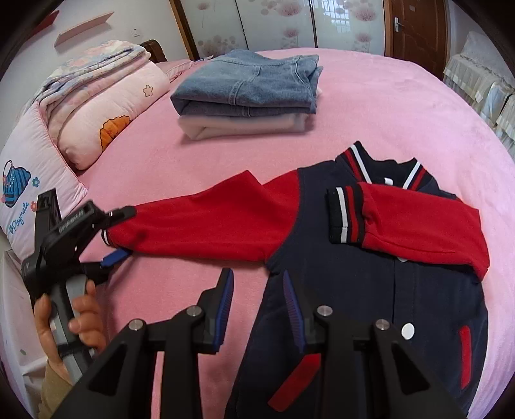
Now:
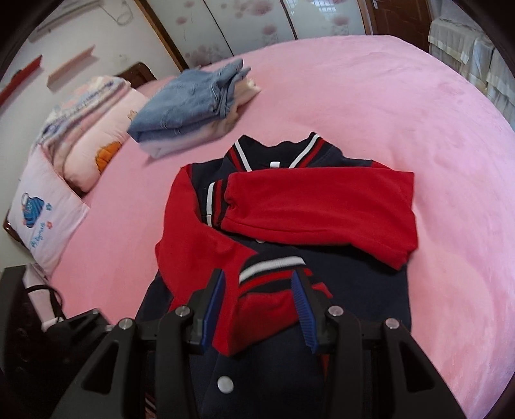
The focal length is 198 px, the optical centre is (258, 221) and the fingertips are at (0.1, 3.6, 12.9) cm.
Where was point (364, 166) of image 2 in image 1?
[454, 199]
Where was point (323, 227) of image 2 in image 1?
[452, 250]
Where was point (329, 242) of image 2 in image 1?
[455, 262]
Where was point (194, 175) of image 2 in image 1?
[306, 174]
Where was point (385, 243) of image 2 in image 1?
[480, 263]
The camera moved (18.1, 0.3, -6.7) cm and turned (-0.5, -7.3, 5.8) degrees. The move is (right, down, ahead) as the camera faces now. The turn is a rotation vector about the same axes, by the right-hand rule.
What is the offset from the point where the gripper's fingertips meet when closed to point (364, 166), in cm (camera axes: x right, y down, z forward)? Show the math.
Match in image 1: (454, 199)
Lens distortion: too large to triangulate
Depth by eye ≈ 21.3 cm
Right of the camera ≈ 13.2 cm
Down from the camera ≈ -6.9 cm
Offset = (right, down, depth) − fingertips = (13.2, -6.9, 21.3) − (0.1, 3.6, 12.9) = (13.1, -10.5, 8.4) cm
Between the fingers? no
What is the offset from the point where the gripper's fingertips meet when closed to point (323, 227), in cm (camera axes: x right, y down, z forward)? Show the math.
Match in image 1: (452, 250)
Lens distortion: too large to triangulate
Depth by eye ≈ 18.4 cm
Right of the camera ≈ 6.4 cm
Down from the camera ≈ 0.6 cm
Offset = (right, down, depth) − fingertips = (6.4, 0.6, 18.4) − (0.1, 3.6, 12.9) = (6.3, -3.0, 5.5) cm
Between the fingers? no
